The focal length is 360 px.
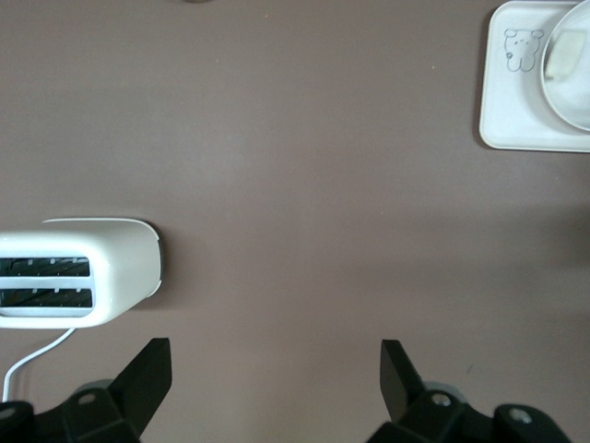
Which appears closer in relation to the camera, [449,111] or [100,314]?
[100,314]

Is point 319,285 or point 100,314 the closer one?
point 100,314

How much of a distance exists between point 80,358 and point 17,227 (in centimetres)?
25.5

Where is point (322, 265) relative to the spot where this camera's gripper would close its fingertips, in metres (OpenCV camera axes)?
(0.051, 0.005, 0.442)

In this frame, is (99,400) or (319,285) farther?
(319,285)

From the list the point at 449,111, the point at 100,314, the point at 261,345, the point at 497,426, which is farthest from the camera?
the point at 261,345

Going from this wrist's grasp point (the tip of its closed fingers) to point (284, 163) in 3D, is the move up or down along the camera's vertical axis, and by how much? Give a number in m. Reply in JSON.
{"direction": "up", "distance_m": 0.163}

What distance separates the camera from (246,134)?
0.58 meters

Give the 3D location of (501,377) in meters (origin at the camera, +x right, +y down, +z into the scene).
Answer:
(0.356, 0.267, 0.620)

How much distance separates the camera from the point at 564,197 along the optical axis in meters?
0.58

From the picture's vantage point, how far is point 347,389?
24.80 inches

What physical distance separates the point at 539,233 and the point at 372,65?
15.38 inches

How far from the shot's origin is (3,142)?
595mm

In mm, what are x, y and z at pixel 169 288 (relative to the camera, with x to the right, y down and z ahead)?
(-223, 109, 617)

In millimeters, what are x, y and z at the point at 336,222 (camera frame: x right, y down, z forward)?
(65, -4, 597)

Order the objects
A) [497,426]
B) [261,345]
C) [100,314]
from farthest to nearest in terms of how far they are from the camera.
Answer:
[261,345], [100,314], [497,426]

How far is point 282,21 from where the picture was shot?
56.2 cm

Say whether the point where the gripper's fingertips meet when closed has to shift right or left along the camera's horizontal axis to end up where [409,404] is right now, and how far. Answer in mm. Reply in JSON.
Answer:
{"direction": "right", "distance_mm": 46}

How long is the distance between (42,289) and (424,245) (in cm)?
59.6

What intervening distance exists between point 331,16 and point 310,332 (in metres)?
0.52

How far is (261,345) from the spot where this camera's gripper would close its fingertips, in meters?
0.49

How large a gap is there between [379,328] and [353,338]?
4.8 centimetres

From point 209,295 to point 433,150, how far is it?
44.7 centimetres

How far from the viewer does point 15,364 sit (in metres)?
0.64

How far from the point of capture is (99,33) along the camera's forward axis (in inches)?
22.49

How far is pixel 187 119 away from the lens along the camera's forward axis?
0.58 meters

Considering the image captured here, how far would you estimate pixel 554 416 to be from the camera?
62.6 centimetres
